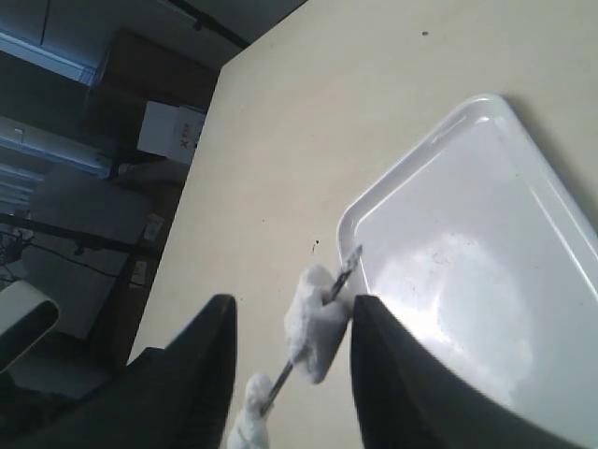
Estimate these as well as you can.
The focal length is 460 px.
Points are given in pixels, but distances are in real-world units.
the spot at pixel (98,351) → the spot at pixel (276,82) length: 162.3cm
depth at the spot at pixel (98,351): 192.4cm
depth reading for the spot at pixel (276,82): 75.6cm
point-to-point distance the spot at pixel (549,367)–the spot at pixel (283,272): 32.1cm
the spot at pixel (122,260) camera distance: 199.5cm
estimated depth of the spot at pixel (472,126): 36.4cm
